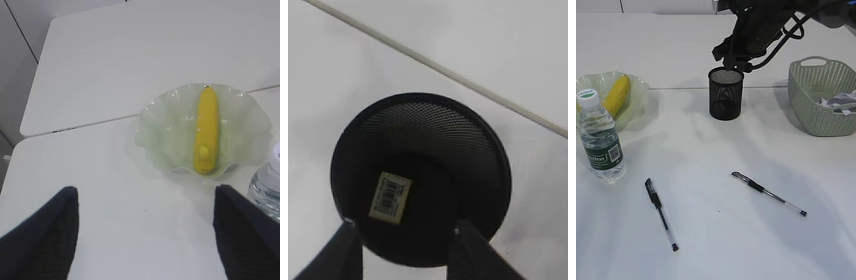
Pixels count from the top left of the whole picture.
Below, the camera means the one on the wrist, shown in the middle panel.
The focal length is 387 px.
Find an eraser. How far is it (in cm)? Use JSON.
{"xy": [391, 195], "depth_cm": 26.4}
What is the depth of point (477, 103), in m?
0.300
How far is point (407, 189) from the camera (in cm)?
26.7
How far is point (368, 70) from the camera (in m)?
0.303
